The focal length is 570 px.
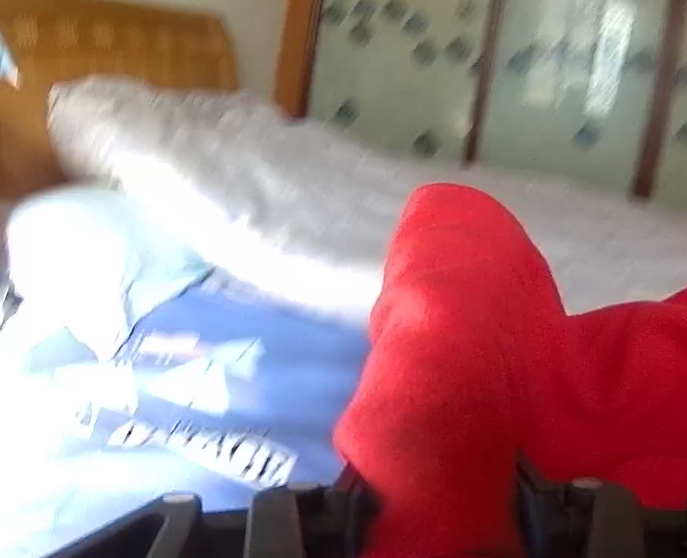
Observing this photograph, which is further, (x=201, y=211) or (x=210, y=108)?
(x=210, y=108)

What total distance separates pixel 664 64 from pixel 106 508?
201.8cm

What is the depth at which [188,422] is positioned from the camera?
1.602ft

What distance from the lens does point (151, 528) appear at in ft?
0.290

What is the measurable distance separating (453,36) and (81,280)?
1.652 metres

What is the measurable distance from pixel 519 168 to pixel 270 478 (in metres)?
1.746

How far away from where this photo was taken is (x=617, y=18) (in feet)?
5.460

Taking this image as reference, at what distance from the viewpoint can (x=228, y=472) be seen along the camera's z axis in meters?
0.434

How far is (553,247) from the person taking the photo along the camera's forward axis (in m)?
0.891

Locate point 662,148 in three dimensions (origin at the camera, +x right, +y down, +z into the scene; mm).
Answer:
(1091, -485, 1721)

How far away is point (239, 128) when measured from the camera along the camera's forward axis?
49.32 inches

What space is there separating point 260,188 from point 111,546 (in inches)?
35.67

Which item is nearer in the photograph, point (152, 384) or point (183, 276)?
point (152, 384)

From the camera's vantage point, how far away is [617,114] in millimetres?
1756

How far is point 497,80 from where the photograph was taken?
6.174ft

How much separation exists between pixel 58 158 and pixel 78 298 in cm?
46.4

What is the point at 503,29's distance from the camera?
5.973 ft

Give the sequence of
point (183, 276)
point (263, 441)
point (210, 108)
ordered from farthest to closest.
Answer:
point (210, 108), point (183, 276), point (263, 441)

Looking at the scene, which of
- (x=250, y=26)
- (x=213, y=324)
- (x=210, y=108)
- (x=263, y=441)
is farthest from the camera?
(x=250, y=26)

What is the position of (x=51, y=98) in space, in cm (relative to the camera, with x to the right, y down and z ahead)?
(-58.0, -35.4, 96.2)

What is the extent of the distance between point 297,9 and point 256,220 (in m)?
1.491

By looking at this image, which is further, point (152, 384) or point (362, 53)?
point (362, 53)

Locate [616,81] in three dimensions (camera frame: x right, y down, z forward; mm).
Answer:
(919, -714, 1726)
